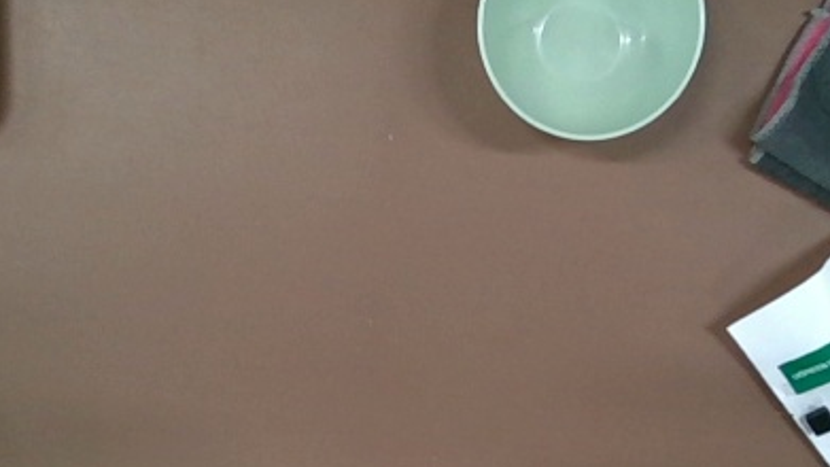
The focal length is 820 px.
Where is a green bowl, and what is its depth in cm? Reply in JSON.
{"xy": [591, 22], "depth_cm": 47.7}
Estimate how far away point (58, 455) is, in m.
0.537
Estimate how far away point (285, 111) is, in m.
0.498
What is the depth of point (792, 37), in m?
0.488
